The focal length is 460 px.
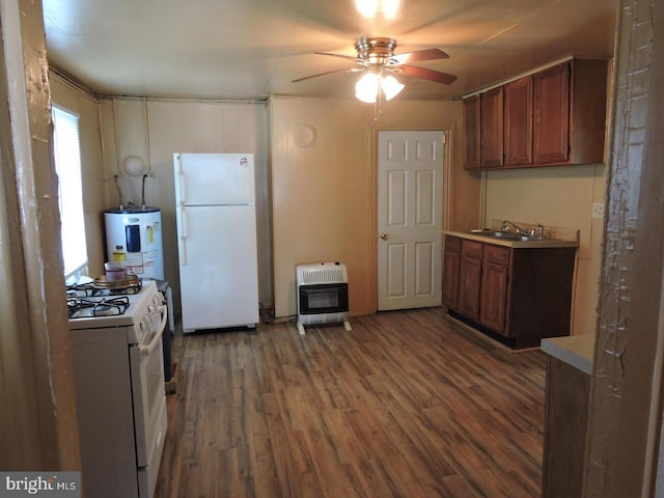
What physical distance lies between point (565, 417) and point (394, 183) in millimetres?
3781

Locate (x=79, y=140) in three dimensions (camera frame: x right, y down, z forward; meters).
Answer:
(-2.12, -0.91, 3.84)

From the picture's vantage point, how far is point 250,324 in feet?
15.0

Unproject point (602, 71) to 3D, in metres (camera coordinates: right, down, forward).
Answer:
(2.03, -1.34, 3.45)

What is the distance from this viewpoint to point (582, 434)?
1.40 meters

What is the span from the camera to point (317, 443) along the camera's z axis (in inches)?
103

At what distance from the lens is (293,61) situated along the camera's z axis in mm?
3320

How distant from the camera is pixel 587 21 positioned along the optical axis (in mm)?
2592

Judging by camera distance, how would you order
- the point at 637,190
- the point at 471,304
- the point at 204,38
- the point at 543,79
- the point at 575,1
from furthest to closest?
the point at 471,304 > the point at 543,79 > the point at 204,38 > the point at 575,1 > the point at 637,190

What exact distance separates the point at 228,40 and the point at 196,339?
2.73 m

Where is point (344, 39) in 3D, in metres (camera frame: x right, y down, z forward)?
(0.08, -1.27, 2.79)

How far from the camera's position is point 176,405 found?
307cm

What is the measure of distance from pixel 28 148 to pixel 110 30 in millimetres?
2433

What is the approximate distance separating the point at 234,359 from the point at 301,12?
107 inches

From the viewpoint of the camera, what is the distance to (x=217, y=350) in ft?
13.5

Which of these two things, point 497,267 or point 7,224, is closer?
point 7,224

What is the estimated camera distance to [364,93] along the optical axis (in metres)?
2.90

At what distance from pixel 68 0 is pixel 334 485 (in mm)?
2643

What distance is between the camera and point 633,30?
0.55m

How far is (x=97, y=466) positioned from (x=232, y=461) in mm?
735

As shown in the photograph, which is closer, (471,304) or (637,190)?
(637,190)

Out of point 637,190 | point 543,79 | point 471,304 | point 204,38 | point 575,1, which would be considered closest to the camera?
point 637,190

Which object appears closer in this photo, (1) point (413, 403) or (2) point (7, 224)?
(2) point (7, 224)
